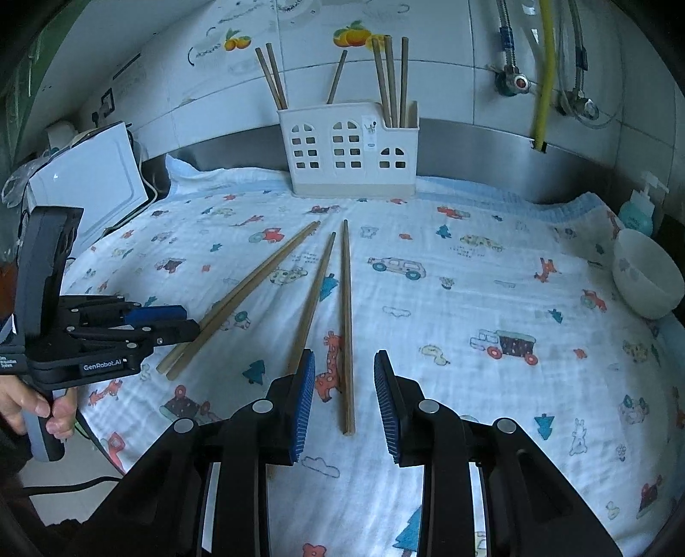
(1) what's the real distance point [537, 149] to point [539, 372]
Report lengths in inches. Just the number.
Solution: 15.0
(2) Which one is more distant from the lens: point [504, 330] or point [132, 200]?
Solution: point [132, 200]
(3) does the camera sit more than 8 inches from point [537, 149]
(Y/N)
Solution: Y
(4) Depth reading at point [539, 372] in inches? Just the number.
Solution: 5.7
